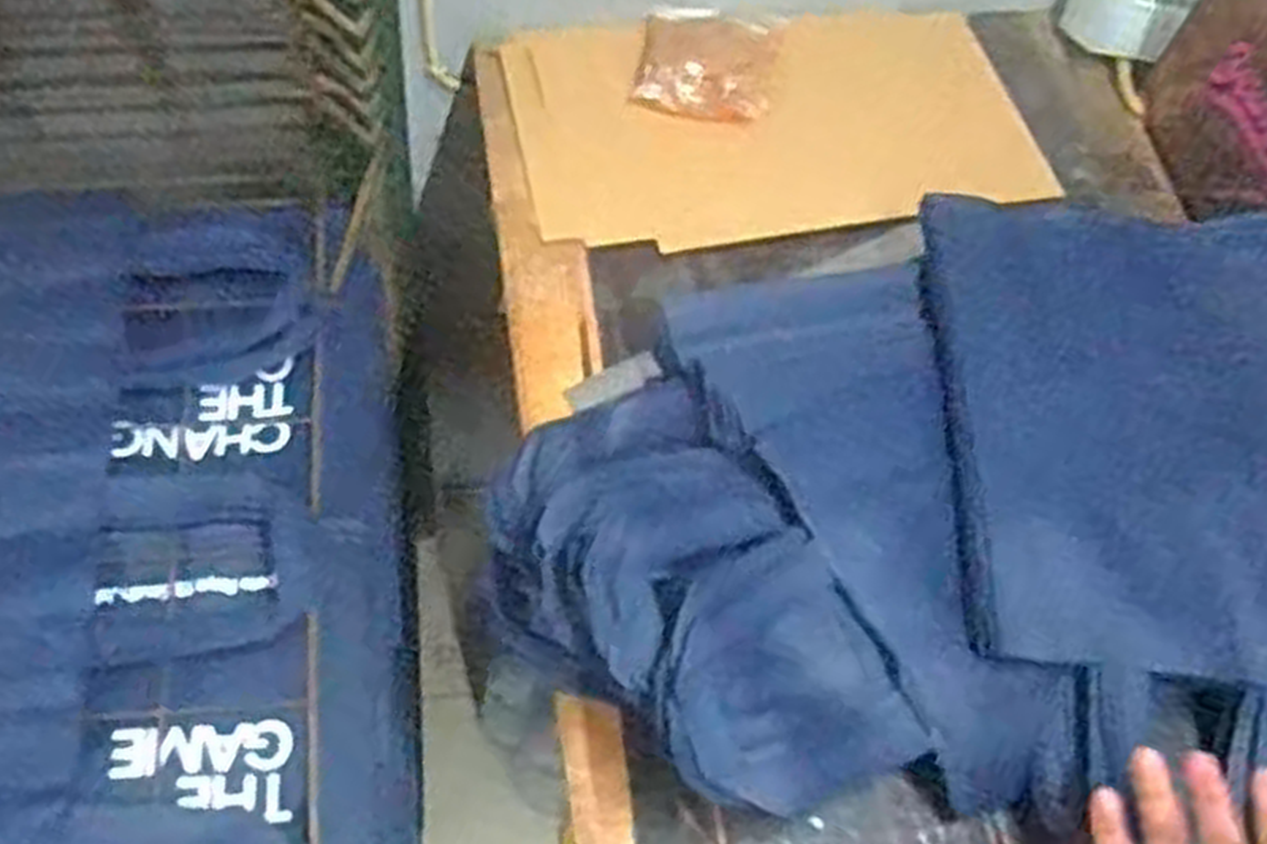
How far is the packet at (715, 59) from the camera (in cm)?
95.4
